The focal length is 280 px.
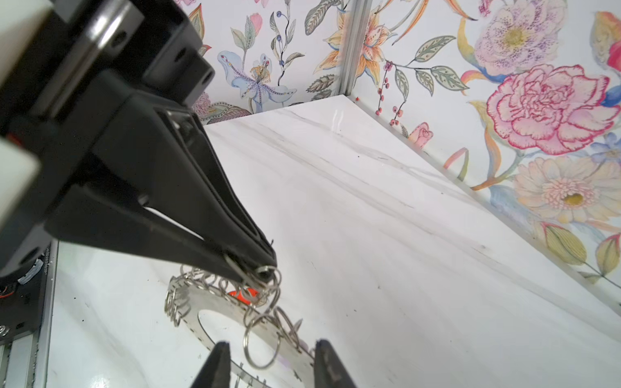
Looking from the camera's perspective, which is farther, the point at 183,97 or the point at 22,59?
the point at 183,97

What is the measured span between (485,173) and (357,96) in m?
0.39

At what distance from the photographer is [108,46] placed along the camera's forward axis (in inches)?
2.87

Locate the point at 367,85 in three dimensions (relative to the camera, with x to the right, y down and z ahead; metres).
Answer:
(0.150, -0.281, 0.798)

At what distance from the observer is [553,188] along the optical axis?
519 mm

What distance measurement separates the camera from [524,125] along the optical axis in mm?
531

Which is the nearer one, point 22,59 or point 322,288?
point 22,59

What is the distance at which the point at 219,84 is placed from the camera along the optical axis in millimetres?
660

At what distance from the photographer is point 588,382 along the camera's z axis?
0.38m

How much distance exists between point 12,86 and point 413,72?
0.72m

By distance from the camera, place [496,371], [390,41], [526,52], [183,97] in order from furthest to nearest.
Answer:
[390,41], [526,52], [496,371], [183,97]

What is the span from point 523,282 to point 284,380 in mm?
381

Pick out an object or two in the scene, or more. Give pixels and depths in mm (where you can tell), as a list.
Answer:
- marble table (397, 242): 477 mm
- split-ring chain (264, 305)

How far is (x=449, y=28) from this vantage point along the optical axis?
58.8 cm

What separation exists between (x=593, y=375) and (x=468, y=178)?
0.34 m

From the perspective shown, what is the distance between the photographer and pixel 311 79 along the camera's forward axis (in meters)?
0.80

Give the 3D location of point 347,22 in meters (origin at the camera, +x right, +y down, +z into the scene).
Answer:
(0.091, -0.420, 0.746)

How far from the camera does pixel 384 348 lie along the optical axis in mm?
358
